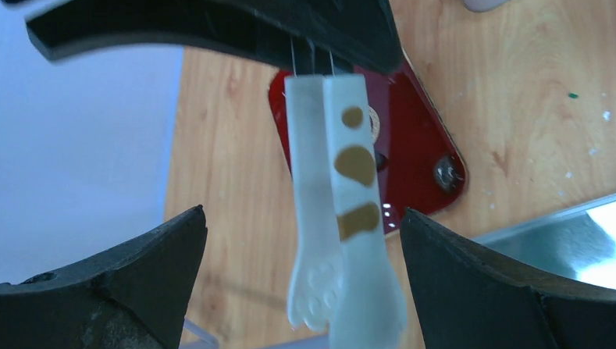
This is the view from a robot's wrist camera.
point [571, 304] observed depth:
55mm
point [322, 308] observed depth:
146mm
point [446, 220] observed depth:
289mm
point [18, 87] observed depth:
430mm
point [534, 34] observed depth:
269mm
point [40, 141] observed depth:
445mm
